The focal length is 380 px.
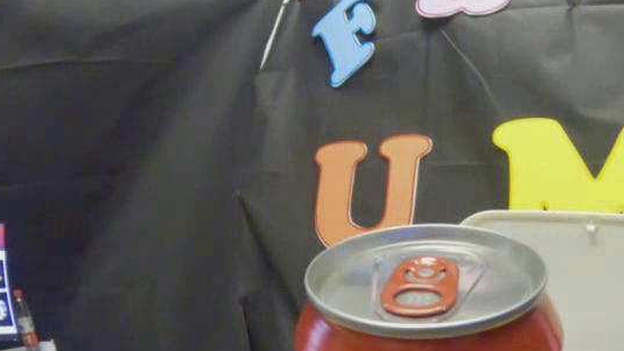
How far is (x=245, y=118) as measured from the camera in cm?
119.6

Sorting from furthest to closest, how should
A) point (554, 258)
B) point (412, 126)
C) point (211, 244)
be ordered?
point (211, 244), point (412, 126), point (554, 258)

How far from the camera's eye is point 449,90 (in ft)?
2.373

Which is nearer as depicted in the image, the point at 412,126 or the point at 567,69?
the point at 567,69

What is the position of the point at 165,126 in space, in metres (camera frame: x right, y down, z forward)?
(-0.452, -0.186, 1.058)

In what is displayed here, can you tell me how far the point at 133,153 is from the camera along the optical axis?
100.1cm

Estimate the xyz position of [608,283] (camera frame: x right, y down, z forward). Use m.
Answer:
(0.166, 0.064, 0.151)

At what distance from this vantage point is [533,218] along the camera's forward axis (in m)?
0.184

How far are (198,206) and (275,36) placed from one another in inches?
27.10

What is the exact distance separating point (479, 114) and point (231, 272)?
2.801 ft

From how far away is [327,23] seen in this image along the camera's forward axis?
108.8 centimetres

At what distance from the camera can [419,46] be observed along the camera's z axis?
2.640 ft

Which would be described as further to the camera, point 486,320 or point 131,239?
point 131,239

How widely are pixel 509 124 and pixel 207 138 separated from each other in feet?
2.789

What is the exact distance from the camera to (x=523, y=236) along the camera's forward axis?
0.617ft

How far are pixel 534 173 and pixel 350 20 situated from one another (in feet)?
2.443

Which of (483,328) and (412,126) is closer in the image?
(483,328)

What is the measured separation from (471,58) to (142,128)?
884 millimetres

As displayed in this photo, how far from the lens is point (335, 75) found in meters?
1.004

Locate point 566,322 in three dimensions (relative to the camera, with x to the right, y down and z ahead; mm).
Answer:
(149, 96, 165)

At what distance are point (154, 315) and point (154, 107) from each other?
2.184 ft

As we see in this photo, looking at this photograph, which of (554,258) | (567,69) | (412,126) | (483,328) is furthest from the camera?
(412,126)

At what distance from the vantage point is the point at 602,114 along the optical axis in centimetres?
47.2
